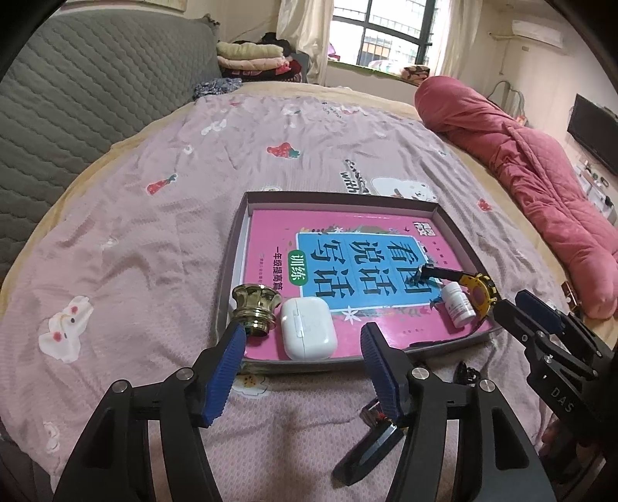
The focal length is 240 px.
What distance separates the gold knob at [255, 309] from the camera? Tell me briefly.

7.1 inches or so.

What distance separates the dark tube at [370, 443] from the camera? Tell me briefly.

5.4 inches or so.

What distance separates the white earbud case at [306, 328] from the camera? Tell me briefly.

7.4 inches or so.

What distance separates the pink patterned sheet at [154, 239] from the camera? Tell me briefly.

9.9 inches or so.

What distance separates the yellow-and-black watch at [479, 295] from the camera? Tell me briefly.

8.7 inches or so.

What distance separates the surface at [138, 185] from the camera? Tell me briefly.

13.3 inches or so.

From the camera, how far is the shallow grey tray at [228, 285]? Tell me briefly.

It's roughly 8.3 inches from the lens.

